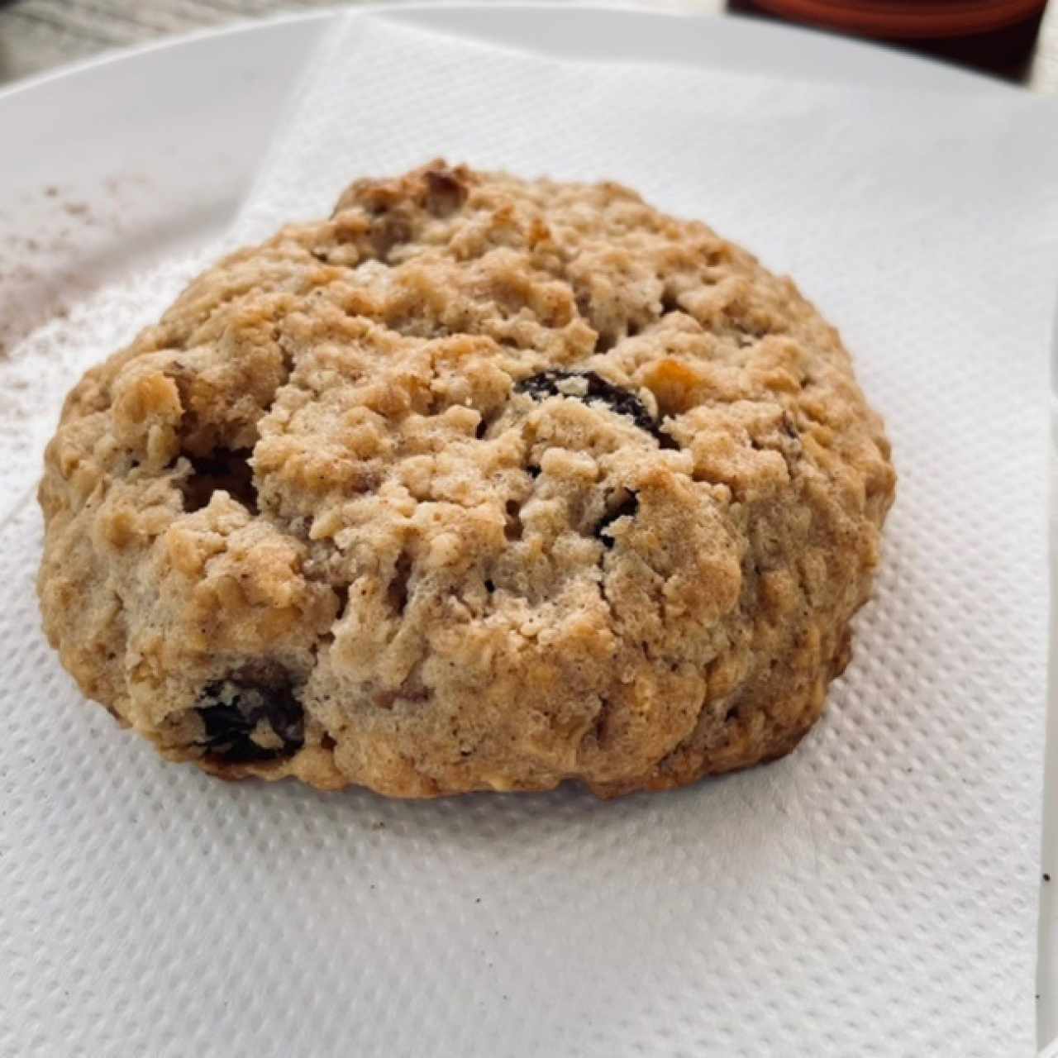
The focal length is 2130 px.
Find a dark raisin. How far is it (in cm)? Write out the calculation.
Location: (597, 396)
Opposite edges: (522, 378), (677, 446)
Span in the image = √((677 − 522)² + (446 − 378)²) = 169 px
True span ≈ 1.5 cm
Distance = focal length × true span ÷ span in the image = 2130 × 1.5 ÷ 169 = 18.9 cm
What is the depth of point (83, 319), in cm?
23.9
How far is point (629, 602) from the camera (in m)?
0.177
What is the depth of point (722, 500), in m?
0.182
